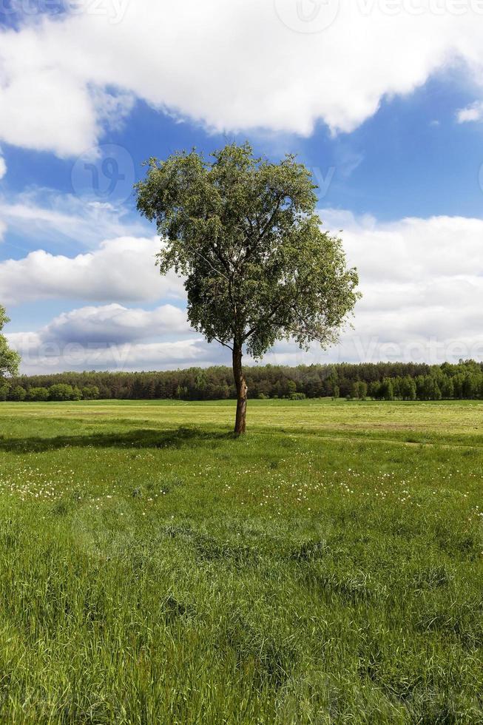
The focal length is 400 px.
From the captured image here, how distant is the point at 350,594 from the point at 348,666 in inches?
75.1

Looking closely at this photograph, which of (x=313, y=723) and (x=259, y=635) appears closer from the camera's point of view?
(x=313, y=723)

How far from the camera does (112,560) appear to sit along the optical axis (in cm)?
712

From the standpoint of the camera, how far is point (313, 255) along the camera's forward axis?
92.1 feet

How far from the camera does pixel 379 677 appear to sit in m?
4.84

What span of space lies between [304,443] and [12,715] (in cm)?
2339

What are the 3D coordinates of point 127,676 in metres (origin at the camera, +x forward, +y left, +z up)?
(4.39, 1.24, -3.41)

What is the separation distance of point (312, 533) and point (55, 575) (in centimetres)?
589

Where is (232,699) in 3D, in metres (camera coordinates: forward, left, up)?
(4.20, 0.09, -3.49)

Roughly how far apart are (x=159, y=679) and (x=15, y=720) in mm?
1328

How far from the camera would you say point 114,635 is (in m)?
5.12

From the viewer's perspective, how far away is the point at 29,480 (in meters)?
17.7

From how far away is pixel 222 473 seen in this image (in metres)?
17.9

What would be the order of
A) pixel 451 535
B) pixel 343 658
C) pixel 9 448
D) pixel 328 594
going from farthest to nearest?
1. pixel 9 448
2. pixel 451 535
3. pixel 328 594
4. pixel 343 658

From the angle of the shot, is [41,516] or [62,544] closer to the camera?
[62,544]

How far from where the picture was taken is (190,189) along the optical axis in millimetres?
29219

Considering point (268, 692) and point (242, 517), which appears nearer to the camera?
point (268, 692)

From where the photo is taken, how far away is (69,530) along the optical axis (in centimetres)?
886

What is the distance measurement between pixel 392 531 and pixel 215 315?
70.6 feet

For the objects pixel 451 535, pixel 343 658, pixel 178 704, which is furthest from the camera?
pixel 451 535

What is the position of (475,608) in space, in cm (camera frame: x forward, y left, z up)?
(638, -369, -387)

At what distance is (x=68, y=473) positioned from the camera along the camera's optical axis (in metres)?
19.1

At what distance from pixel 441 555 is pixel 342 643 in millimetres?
4233
